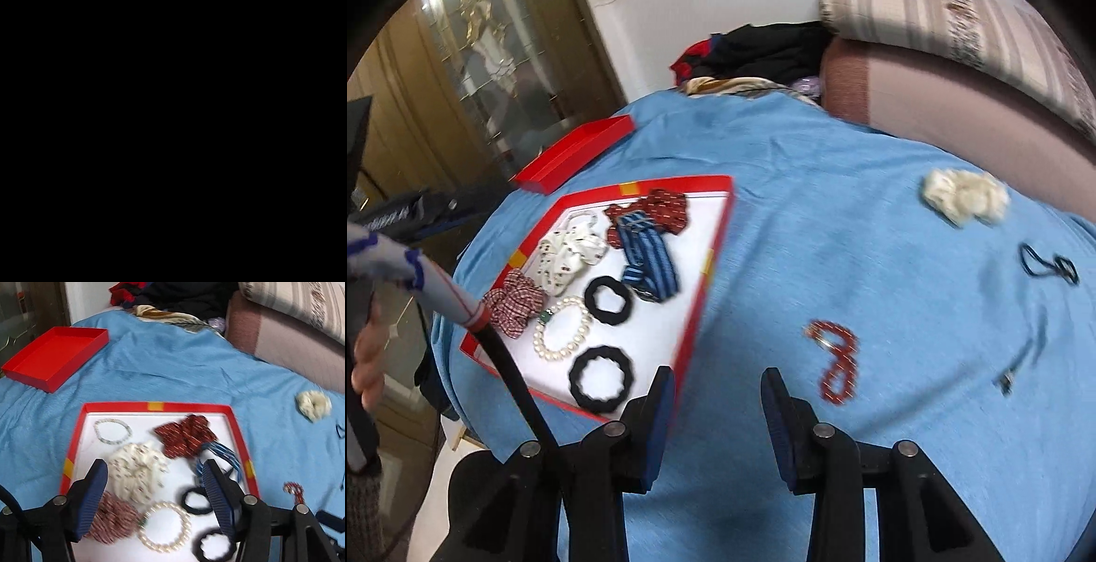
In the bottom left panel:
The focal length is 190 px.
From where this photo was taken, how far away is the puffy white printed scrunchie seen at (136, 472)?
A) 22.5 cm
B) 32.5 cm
A) 22.5 cm
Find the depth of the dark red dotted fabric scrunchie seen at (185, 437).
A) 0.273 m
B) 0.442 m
A) 0.273 m
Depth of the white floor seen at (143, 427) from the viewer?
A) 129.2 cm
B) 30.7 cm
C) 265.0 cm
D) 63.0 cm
B) 30.7 cm
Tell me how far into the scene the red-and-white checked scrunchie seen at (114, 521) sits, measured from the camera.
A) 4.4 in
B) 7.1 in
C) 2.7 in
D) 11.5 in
B) 7.1 in
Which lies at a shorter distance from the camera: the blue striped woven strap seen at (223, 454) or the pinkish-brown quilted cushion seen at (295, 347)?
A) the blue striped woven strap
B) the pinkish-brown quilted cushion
A) the blue striped woven strap
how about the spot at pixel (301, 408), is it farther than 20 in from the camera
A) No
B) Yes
A) No
